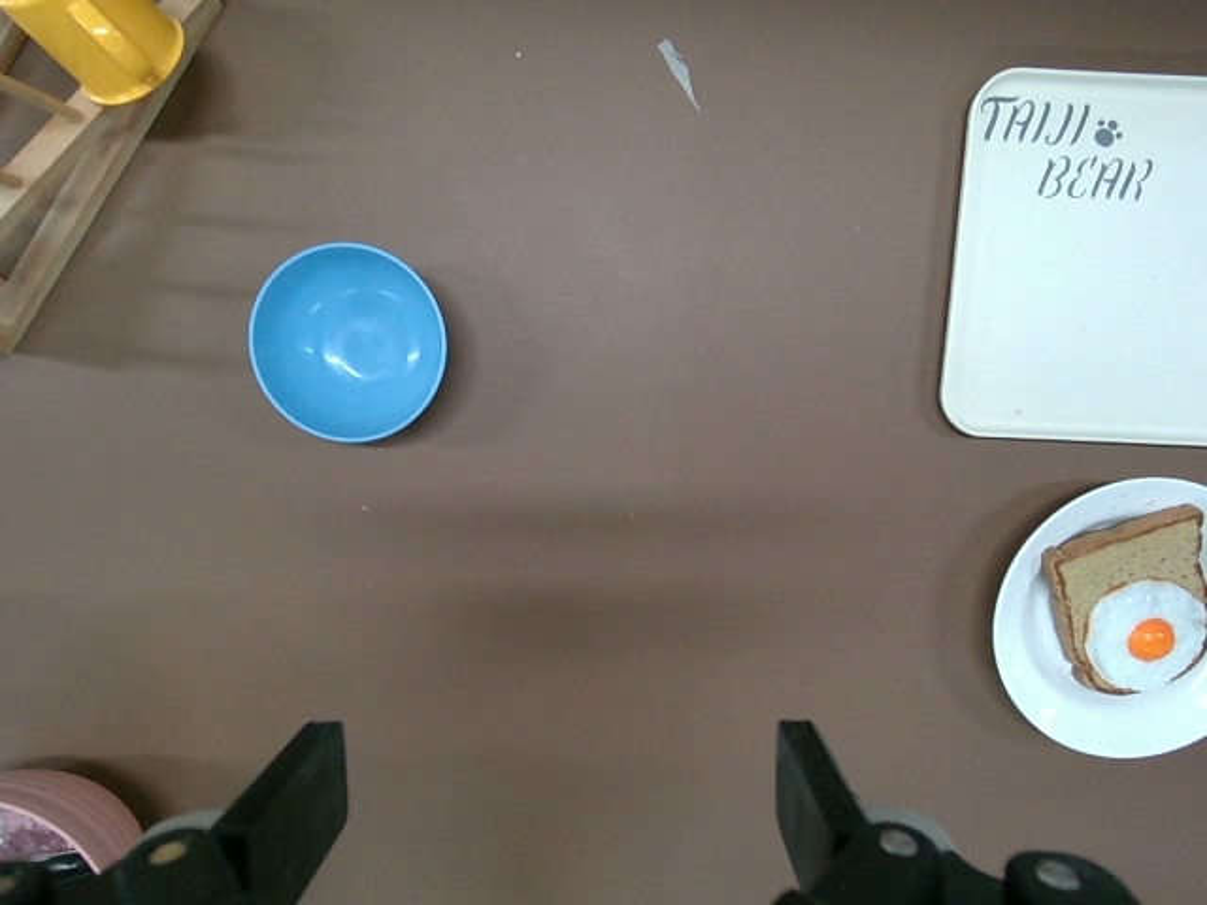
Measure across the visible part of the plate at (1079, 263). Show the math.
True size ≈ 26.6 cm
Edge pixels: (1072, 440), (1089, 73)
Size in pixels = √((1089 - 1072)² + (440 - 73)²) = 367 px
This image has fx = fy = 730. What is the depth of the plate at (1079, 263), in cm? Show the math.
Depth = focal length · true size / size in pixels = 730 · 26.6 / 367 = 52.9 cm
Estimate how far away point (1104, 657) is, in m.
0.553
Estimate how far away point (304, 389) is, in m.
0.520
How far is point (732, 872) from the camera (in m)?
0.607
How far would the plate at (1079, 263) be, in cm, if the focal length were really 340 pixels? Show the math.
Depth = focal length · true size / size in pixels = 340 · 26.6 / 367 = 24.6 cm
